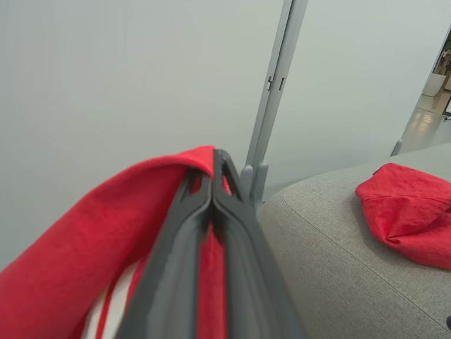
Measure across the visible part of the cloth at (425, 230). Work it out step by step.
Real span ~ 16.2 cm
Opposite edges: (400, 165), (439, 267)
Span in pixels = sqrt((439 - 400)**2 + (267 - 165)**2) = 109 px
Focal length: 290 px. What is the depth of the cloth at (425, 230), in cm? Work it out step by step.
Distance = focal length * real span / span in pixels = 290 * 16.2 / 109 = 43.1 cm
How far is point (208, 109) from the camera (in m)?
0.677
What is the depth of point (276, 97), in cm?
79.5
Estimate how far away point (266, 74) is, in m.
0.738
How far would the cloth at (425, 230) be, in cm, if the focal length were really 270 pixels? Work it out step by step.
Distance = focal length * real span / span in pixels = 270 * 16.2 / 109 = 40.1 cm
